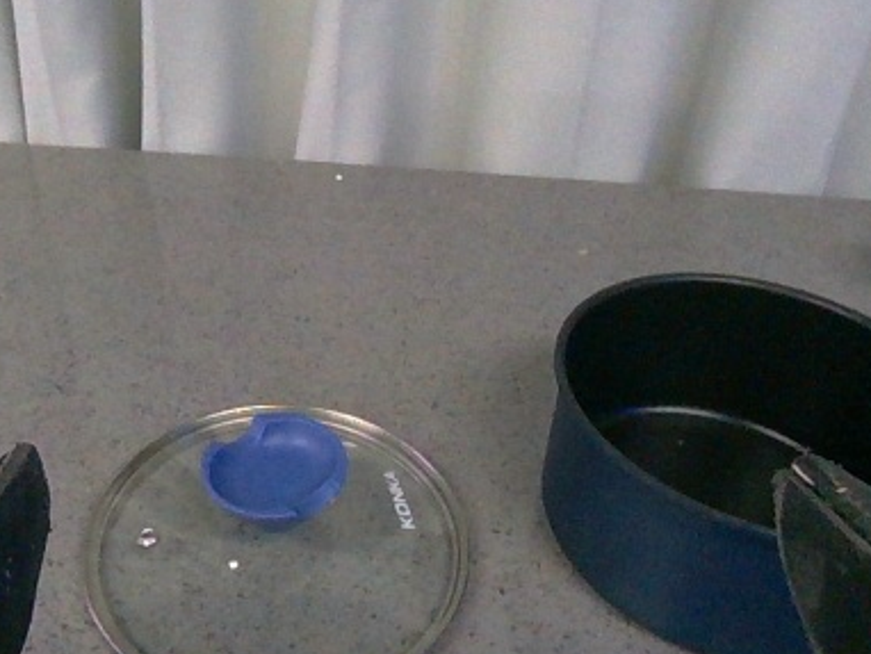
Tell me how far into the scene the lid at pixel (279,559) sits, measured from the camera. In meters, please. It's roughly 0.397 m from the lens.
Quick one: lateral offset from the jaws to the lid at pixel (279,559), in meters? 0.026 m left to line up with the lid at pixel (279,559).
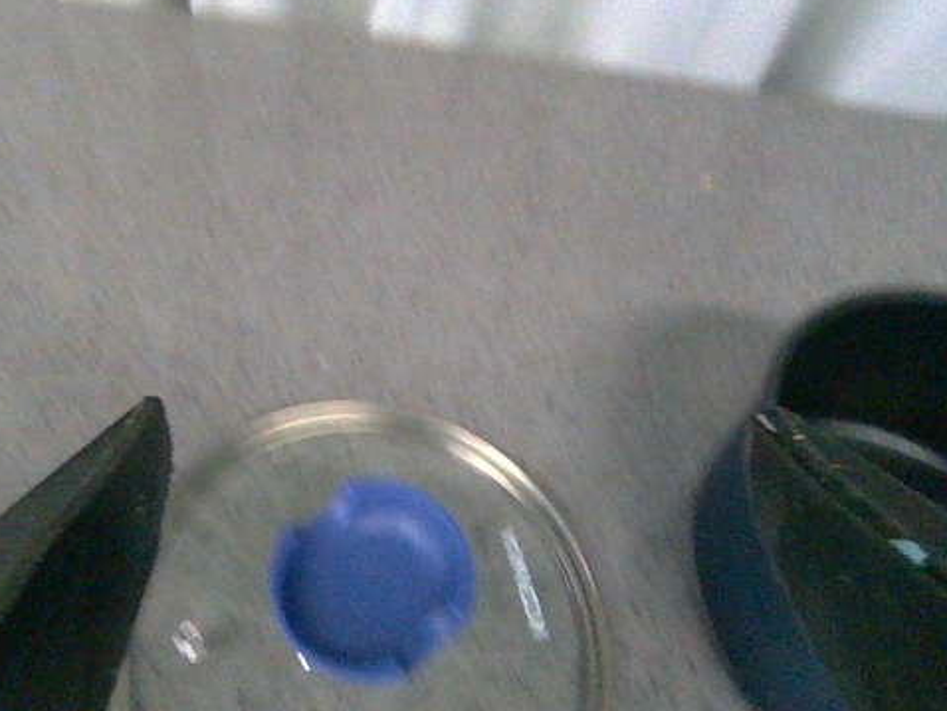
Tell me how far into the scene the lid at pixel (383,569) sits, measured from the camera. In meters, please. It's roughly 0.237 m from the lens.
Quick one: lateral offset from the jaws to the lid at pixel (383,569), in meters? 0.007 m left to line up with the lid at pixel (383,569).
